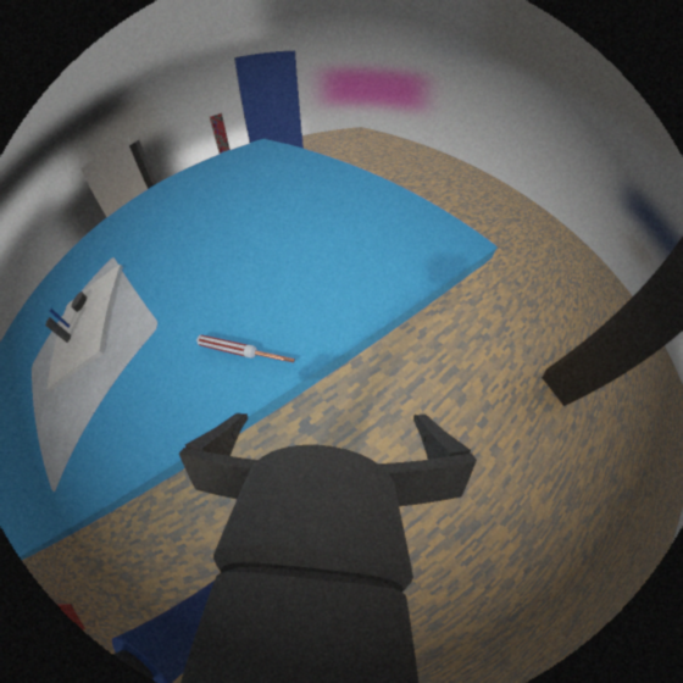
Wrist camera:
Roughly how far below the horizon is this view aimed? 61°
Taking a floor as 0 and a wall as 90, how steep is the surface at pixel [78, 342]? 0°
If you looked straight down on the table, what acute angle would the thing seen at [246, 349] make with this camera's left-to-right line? 12°
